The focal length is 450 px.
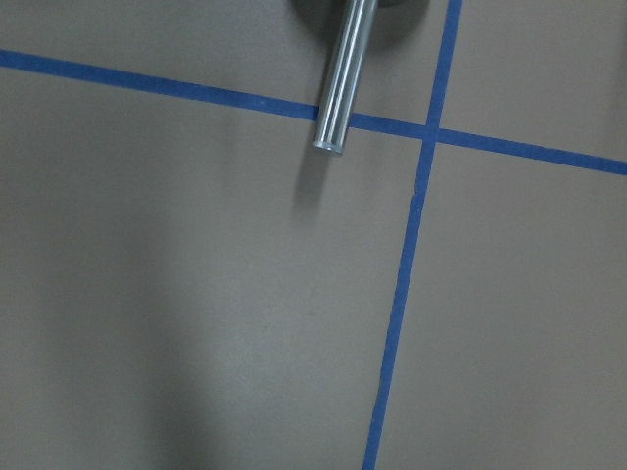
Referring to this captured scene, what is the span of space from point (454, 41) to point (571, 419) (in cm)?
30.8

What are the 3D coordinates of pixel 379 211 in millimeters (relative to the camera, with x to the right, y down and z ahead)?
(46, -16, 318)

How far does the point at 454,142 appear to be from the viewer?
31.9 centimetres

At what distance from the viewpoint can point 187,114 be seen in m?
0.291

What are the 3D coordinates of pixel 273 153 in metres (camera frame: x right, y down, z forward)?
(-0.027, -0.054, 0.302)

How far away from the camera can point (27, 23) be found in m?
0.271

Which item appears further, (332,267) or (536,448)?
(536,448)

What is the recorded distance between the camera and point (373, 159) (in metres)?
0.313

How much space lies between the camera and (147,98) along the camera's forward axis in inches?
11.29

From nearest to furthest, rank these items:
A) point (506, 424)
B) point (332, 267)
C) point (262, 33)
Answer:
point (262, 33) → point (332, 267) → point (506, 424)

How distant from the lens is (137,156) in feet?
0.953

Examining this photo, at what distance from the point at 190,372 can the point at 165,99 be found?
18.4 centimetres

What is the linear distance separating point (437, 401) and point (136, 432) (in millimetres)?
219

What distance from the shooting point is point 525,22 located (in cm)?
31.5

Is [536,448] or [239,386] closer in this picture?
[239,386]

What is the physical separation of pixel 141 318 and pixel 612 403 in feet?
1.227

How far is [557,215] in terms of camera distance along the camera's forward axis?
0.338 meters

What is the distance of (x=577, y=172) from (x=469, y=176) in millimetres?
85

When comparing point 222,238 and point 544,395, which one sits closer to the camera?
point 222,238

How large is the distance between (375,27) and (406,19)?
0.022 metres

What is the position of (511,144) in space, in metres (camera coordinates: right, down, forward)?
(0.142, -0.064, 0.325)

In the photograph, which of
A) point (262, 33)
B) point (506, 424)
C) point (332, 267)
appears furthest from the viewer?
point (506, 424)

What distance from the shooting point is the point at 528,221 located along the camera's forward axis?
0.335m
